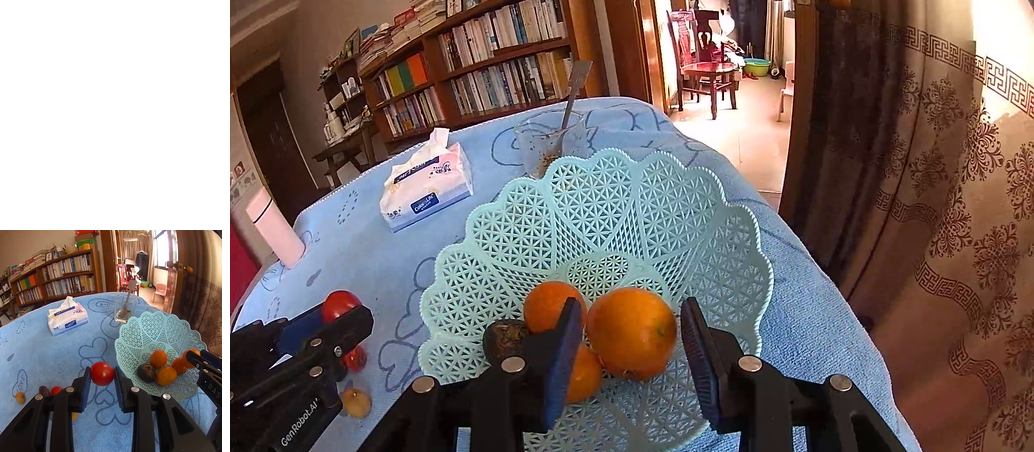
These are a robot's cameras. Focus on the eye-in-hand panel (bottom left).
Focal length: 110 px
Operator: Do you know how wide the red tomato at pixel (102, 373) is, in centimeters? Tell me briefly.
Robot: The red tomato at pixel (102, 373) is roughly 2.6 cm across.
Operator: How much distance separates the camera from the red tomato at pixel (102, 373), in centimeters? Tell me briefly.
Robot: The camera is separated from the red tomato at pixel (102, 373) by 10.4 cm.
